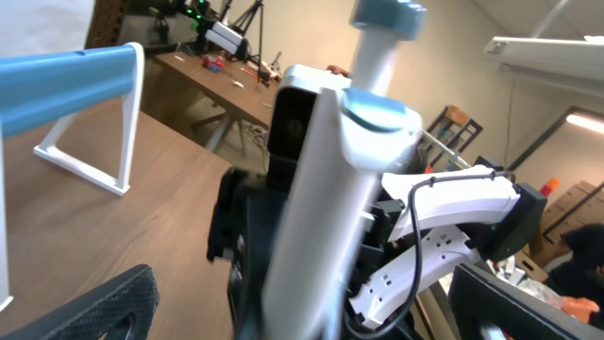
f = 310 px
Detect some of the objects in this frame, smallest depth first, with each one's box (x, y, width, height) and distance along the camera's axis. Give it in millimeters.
1. brown wooden table: [0, 102, 232, 238], 487 mm
2. white plastic stand: [34, 43, 110, 153], 571 mm
3. brown wooden table: [143, 52, 134, 98], 1719 mm
4. cardboard box: [445, 105, 24, 21], 4063 mm

